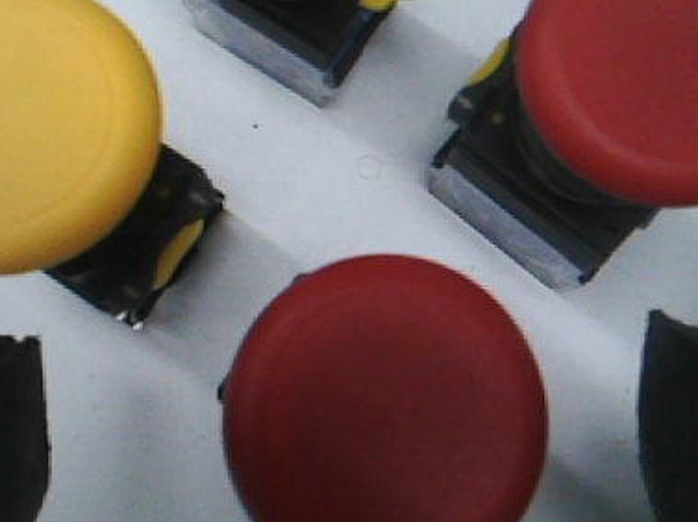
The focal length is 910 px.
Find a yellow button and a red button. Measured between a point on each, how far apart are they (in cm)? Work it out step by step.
Yellow button: at (2, 128), depth ≈ 11.1 cm
Red button: at (386, 421), depth ≈ 10.5 cm
Offset in the image plane ≈ 5.8 cm
Depth offset = 11.1 − 10.5 = 0.6 cm
Total distance = √(offset in the image plane² + depth offset²) = √(5.8² + 0.6²) = 5.8 cm
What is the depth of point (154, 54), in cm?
19.5
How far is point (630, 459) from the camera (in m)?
0.179
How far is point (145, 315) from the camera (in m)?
0.175
